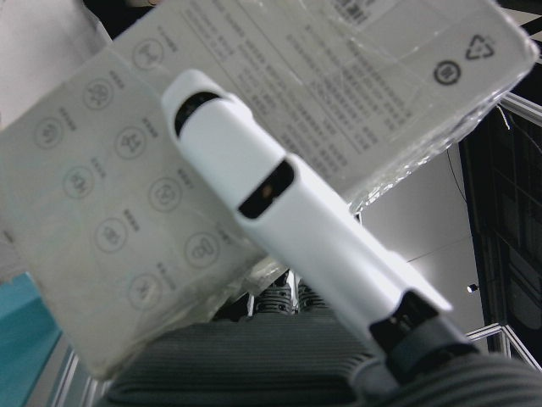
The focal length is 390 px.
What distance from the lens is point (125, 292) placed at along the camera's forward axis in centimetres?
11.1

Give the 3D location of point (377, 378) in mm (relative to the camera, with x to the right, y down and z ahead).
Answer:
(21, 34, 78)

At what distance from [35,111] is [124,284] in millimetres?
62

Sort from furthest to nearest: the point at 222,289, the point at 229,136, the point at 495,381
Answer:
the point at 222,289
the point at 229,136
the point at 495,381

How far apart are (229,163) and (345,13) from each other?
0.183 ft

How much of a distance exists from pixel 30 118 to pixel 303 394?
0.113 meters

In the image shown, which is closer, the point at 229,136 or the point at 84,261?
the point at 229,136

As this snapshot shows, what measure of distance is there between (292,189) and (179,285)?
48 mm

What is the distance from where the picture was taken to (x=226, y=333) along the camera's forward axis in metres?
0.096

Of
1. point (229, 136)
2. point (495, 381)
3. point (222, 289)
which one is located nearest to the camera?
point (495, 381)

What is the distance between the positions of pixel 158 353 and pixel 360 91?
0.078 metres

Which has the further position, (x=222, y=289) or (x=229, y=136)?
(x=222, y=289)

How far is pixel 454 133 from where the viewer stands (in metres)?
0.112

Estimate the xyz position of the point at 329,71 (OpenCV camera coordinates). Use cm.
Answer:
(1.5, -3.4, 10.0)

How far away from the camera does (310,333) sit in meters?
0.095

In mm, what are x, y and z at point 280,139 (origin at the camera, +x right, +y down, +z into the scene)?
(2, -17, 100)

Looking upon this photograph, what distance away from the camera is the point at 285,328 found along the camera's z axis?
0.323ft

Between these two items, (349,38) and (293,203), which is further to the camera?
(349,38)

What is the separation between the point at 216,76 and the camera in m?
0.107

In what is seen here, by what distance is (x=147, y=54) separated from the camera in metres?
0.115

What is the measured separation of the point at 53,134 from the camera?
0.119 meters

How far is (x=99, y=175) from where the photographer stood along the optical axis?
11.6 cm
